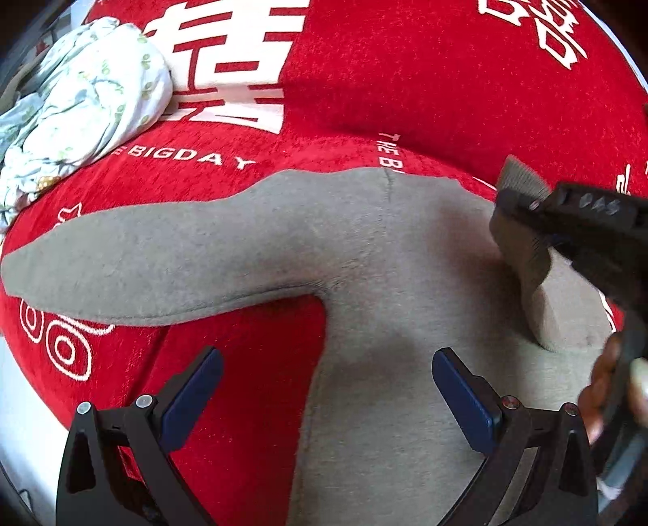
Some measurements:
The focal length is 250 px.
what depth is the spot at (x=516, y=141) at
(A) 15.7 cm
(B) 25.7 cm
B
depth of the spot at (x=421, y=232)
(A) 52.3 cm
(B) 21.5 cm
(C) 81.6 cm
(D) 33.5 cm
B
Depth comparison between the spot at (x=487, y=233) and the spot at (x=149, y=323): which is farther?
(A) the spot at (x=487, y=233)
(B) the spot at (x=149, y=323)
A
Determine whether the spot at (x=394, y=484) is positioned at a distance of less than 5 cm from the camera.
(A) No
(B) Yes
A
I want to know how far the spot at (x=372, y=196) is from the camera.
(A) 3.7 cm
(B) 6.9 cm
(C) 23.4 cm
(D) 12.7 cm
C
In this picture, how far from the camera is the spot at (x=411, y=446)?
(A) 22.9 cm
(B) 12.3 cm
B
